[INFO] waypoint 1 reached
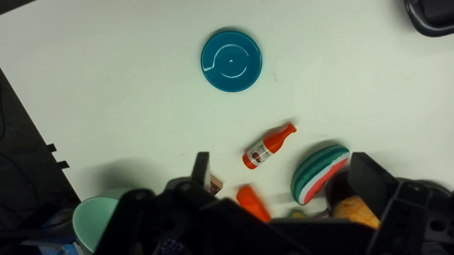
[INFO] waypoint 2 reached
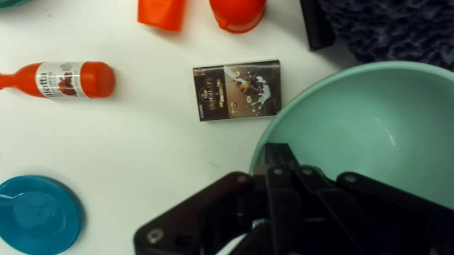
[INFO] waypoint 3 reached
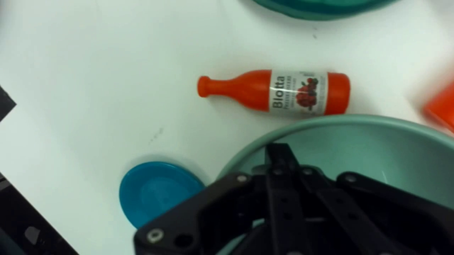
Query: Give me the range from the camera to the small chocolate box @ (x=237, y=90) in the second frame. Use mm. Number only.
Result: 226
